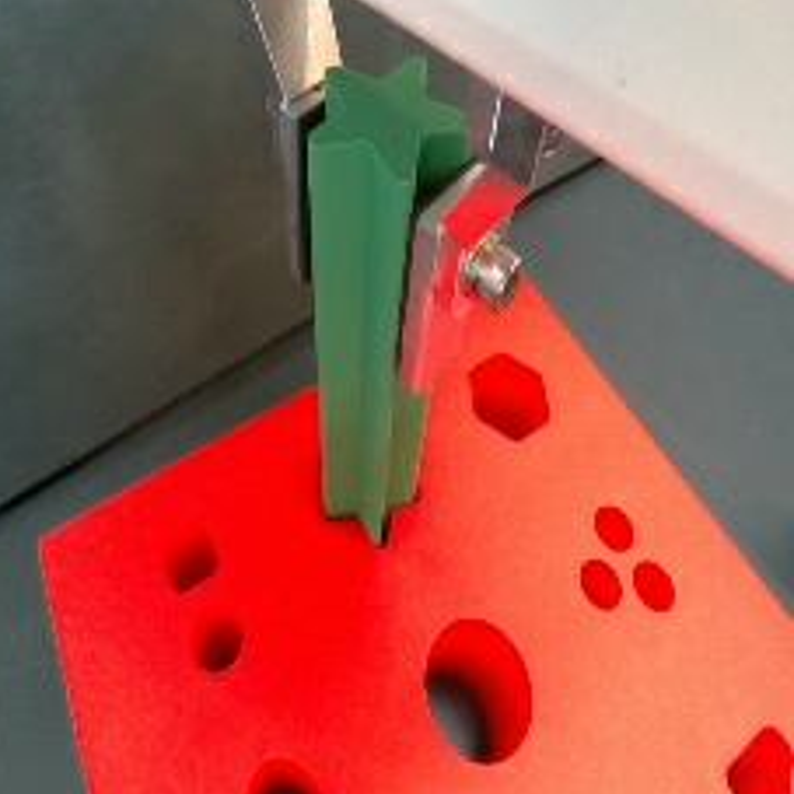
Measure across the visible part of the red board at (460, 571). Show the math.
True size ≈ 25.8 cm
Edge pixels: (47, 571), (750, 571)
Size in pixels = 750 − 47 = 703 px
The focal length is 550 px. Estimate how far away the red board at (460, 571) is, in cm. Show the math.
Distance from the camera = focal length × true size / size in pixels = 550 × 25.8 / 703 = 20.2 cm
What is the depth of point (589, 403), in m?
0.235
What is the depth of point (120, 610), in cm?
18.8
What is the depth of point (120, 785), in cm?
16.4
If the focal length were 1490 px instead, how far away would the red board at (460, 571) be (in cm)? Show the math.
Distance from the camera = focal length × true size / size in pixels = 1490 × 25.8 / 703 = 54.7 cm
